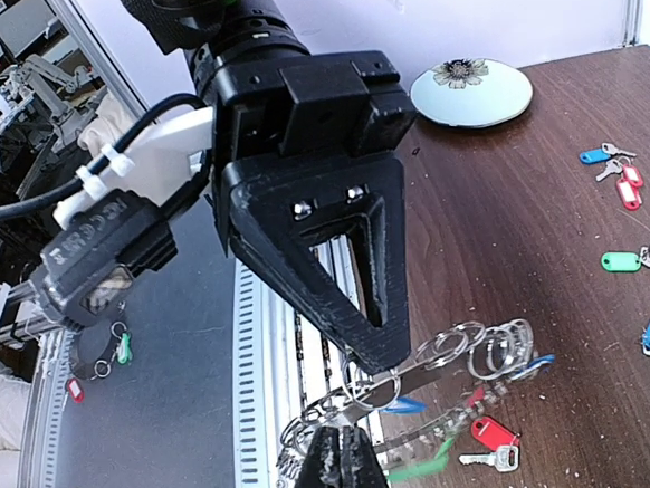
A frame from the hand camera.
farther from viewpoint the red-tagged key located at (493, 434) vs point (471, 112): point (471, 112)
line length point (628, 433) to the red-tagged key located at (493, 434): 133 millimeters
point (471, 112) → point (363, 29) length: 234 millimeters
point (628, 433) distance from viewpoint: 235 millimeters
